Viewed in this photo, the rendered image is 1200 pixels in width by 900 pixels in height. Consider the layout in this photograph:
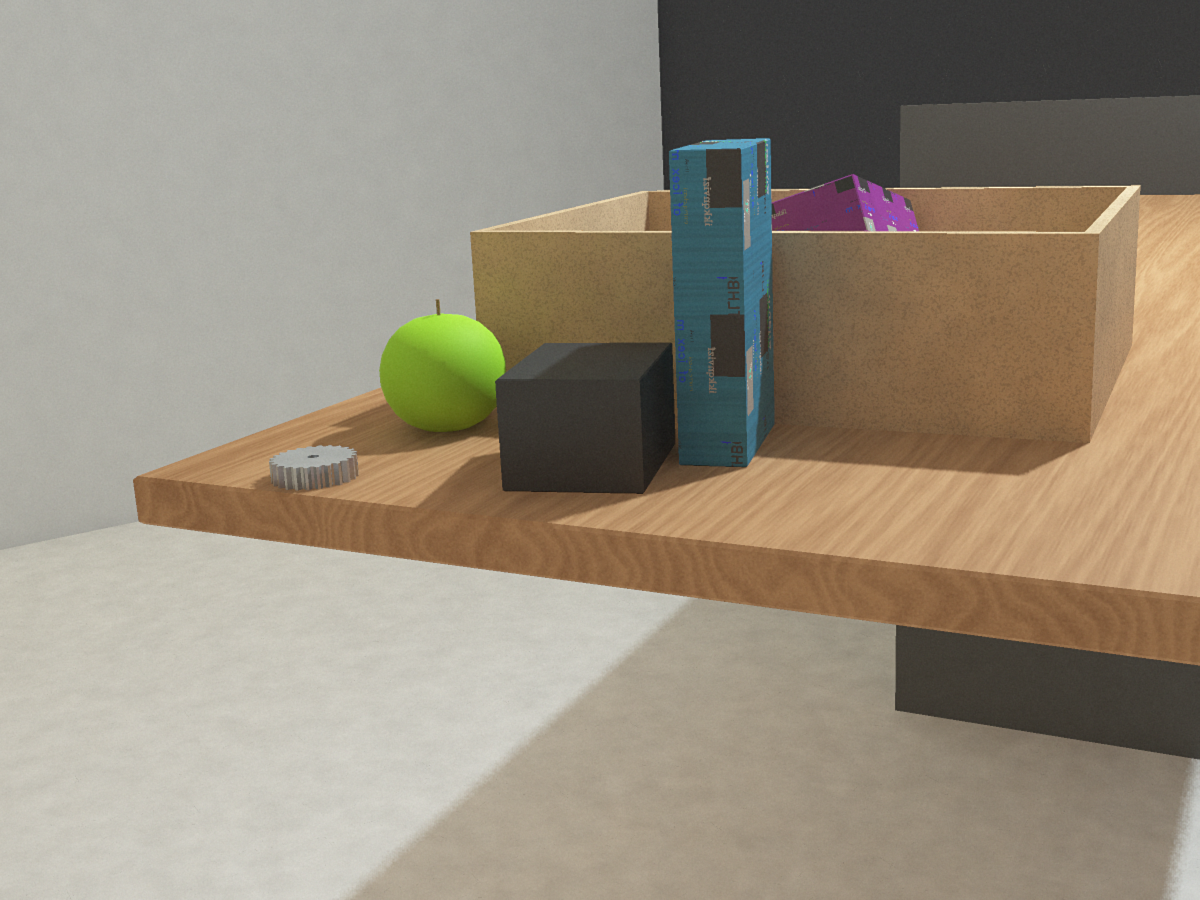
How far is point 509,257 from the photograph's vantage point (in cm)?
93.2

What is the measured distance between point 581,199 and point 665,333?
3.73 m

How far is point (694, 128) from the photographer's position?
4.53m

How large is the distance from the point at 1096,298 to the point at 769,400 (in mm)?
197

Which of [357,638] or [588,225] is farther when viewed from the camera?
[357,638]

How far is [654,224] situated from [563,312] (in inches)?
11.72

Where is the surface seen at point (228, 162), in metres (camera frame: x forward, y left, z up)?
(3.896, 1.034, 0.800)

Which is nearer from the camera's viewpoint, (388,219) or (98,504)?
(98,504)

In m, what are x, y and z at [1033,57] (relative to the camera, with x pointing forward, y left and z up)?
(3.387, -1.049, 0.950)

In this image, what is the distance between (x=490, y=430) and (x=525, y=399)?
0.512ft

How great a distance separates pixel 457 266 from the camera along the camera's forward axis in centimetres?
435.3

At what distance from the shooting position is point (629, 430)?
74.1 cm

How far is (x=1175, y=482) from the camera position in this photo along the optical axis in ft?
2.38

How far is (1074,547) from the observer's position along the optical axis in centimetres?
63.7

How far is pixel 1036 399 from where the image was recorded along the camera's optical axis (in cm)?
81.2

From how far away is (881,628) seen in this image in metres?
2.95

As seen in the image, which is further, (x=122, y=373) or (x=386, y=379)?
(x=122, y=373)

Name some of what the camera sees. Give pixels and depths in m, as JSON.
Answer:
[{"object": "box", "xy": [586, 417], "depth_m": 0.744}]
